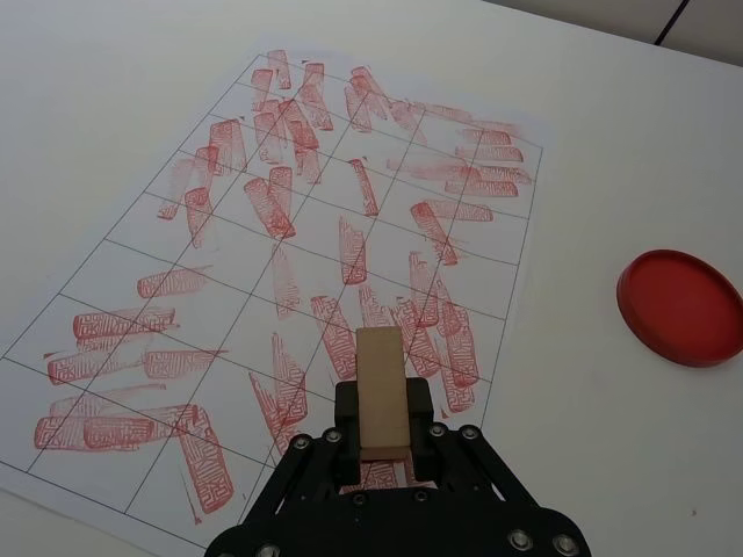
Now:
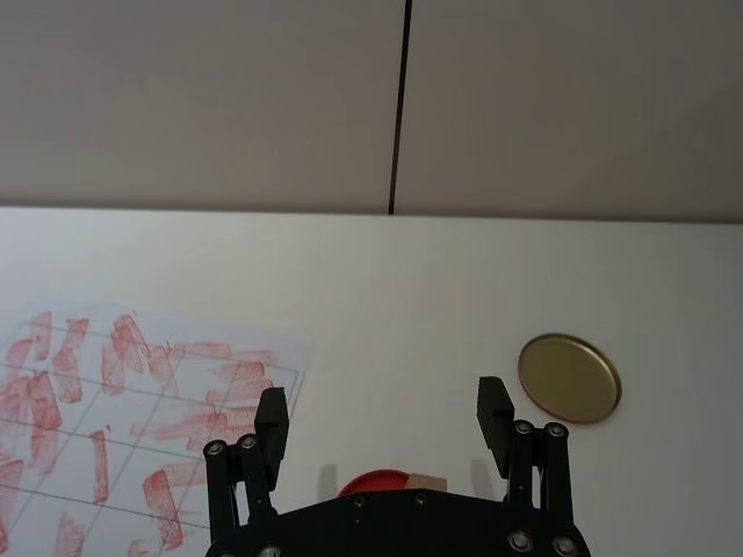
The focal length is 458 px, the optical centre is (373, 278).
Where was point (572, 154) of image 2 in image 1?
out of view
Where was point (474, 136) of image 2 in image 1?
out of view
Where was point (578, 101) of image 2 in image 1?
out of view
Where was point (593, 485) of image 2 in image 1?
out of view
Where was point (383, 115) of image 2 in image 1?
out of view
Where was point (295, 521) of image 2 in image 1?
on the gripper
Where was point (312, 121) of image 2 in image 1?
out of view
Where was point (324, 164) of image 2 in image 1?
out of view
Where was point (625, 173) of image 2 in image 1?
out of view
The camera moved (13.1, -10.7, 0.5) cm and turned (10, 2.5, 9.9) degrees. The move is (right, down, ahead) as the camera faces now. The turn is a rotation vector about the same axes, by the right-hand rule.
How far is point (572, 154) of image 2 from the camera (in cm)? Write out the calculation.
Same point in image 1: out of view, so can't triangulate
Depth ≈ 37.6 cm
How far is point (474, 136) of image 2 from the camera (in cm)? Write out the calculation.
Same point in image 1: out of view, so can't triangulate
Depth ≈ 36.3 cm
